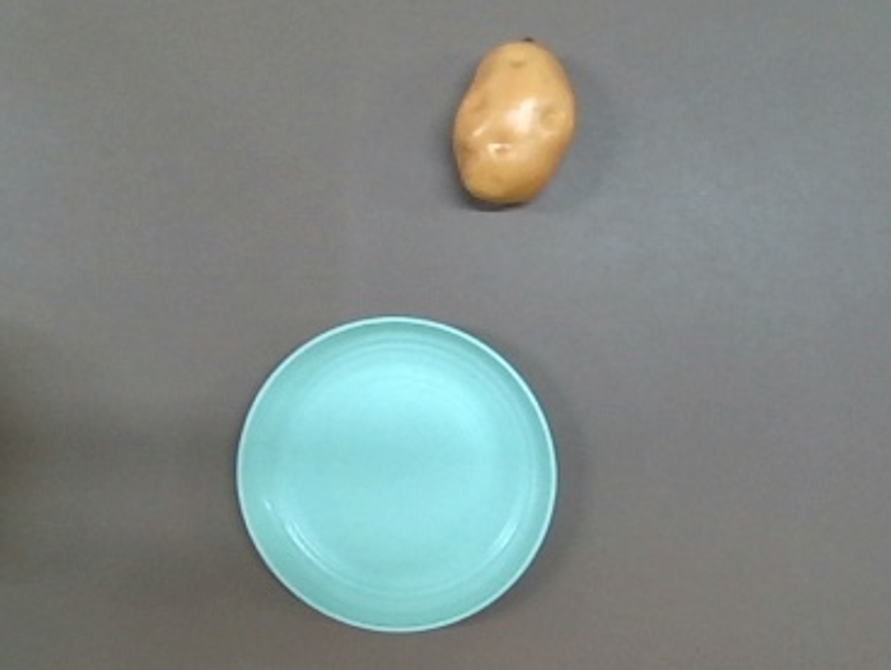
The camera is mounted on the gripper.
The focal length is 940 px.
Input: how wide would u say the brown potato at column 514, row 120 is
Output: 2.6 inches
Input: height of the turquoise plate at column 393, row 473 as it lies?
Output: 0.8 inches
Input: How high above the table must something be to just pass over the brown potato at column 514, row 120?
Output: 2.1 inches
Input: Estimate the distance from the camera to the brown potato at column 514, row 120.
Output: 20.6 inches
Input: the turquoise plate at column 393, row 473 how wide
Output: 7.8 inches
